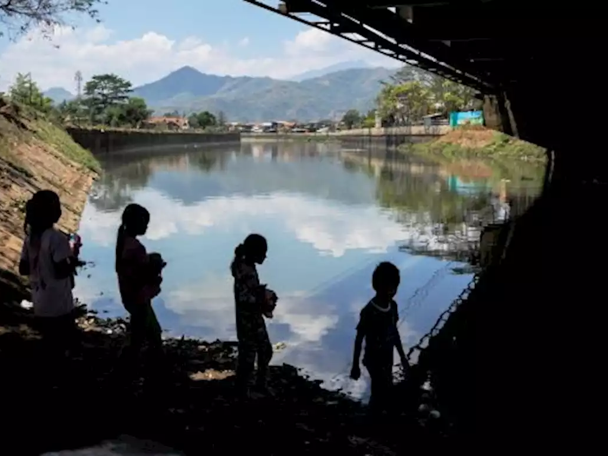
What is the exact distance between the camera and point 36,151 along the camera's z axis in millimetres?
31296

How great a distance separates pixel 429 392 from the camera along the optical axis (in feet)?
28.0

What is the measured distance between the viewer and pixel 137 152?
80.3 metres

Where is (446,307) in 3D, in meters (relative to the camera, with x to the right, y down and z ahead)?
(2.58, 1.44, 13.43)

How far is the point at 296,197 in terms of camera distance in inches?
1408

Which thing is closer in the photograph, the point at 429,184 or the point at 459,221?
the point at 459,221

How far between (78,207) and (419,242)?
12288 millimetres

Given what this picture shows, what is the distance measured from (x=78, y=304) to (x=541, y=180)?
35.6 meters

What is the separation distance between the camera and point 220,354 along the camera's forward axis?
971cm

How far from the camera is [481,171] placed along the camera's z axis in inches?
2094

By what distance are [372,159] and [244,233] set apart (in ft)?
176

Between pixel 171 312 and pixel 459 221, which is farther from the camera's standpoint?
pixel 459 221

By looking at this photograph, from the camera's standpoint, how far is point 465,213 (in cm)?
2877

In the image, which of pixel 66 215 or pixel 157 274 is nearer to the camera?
pixel 157 274

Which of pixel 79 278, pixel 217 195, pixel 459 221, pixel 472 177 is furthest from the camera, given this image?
pixel 472 177

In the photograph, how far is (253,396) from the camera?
285 inches

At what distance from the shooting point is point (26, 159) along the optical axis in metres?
27.5

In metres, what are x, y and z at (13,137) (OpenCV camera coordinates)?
(-11.31, -3.53, 29.51)

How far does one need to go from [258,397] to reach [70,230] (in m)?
14.3

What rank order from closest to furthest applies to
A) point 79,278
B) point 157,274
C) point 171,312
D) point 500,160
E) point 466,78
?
point 157,274, point 171,312, point 79,278, point 466,78, point 500,160

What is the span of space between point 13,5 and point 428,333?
45.7 ft

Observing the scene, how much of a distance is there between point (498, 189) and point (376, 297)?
110 feet

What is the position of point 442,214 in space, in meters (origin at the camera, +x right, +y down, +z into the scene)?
(5.36, -0.53, 28.73)
